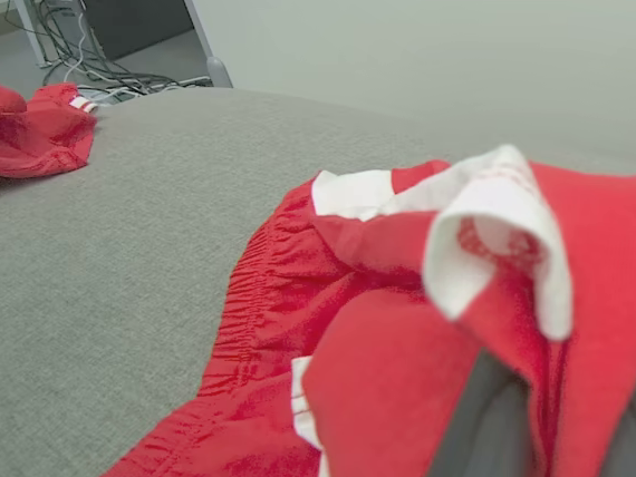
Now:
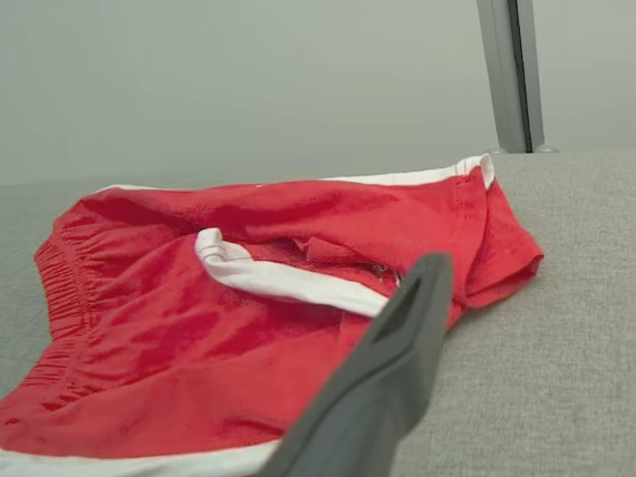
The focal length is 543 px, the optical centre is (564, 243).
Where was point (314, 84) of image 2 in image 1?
[572, 40]
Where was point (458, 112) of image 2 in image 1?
out of view
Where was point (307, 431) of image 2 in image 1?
on the gripper
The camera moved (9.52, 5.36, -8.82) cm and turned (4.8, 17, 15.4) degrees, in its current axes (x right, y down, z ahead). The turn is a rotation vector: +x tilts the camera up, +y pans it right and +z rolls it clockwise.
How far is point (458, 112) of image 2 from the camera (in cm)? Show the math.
In image 1: out of view, so can't triangulate
Depth by eye ≈ 71.3 cm
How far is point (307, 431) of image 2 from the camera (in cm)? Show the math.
In image 1: it moves with the camera, so can't triangulate
Depth by eye ≈ 6.7 cm
